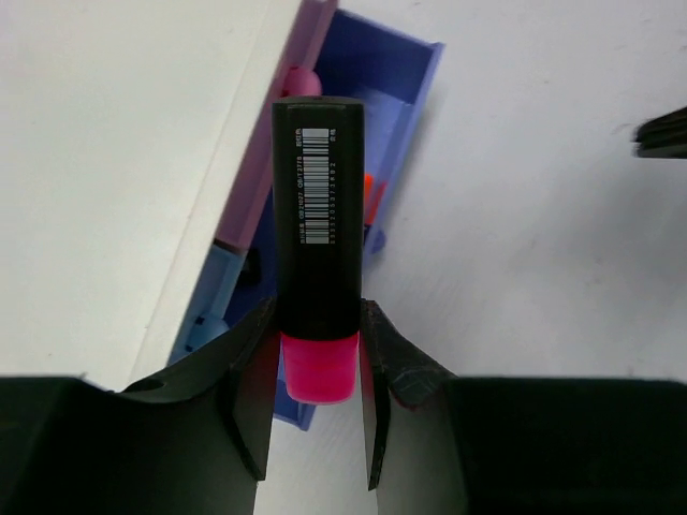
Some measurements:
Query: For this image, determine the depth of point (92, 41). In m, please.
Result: roughly 0.14 m
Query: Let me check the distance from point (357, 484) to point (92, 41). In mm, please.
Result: roughly 294 mm
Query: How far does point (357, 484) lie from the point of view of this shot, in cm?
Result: roughly 29 cm
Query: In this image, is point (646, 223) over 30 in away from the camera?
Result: no
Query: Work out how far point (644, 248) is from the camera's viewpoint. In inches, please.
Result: roughly 12 in
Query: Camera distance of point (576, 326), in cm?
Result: roughly 31 cm
